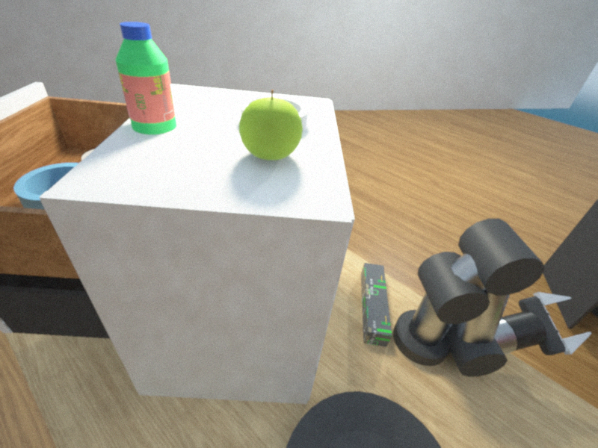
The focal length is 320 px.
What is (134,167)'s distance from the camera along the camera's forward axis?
0.34 m

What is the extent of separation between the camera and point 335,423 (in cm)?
52.9

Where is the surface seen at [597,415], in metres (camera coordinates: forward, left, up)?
(0.586, -0.542, -0.348)

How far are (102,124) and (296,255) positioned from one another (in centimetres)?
48.5

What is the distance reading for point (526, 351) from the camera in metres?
1.37

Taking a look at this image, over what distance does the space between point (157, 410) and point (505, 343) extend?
0.63 metres

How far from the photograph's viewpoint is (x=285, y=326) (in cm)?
41.3

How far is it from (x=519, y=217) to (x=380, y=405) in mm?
2125

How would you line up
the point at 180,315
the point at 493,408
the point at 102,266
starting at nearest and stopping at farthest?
the point at 102,266 < the point at 180,315 < the point at 493,408

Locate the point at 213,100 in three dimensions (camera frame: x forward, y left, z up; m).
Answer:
(0.523, 0.139, 0.200)

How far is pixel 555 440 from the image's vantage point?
547 mm

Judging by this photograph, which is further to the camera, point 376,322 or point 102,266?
point 376,322

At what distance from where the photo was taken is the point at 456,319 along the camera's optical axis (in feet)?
1.80

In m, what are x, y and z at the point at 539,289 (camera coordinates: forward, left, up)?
(1.661, -1.235, -0.336)

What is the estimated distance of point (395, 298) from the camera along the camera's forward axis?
2.482 ft

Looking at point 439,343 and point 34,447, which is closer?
point 439,343

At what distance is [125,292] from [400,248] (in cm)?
163.3

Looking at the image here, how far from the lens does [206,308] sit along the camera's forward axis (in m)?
0.39

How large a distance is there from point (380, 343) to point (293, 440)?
249 mm

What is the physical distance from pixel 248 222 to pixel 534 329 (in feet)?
2.00

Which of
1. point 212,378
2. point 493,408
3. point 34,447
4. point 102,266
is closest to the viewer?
point 102,266

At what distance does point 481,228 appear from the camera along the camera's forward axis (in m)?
0.52
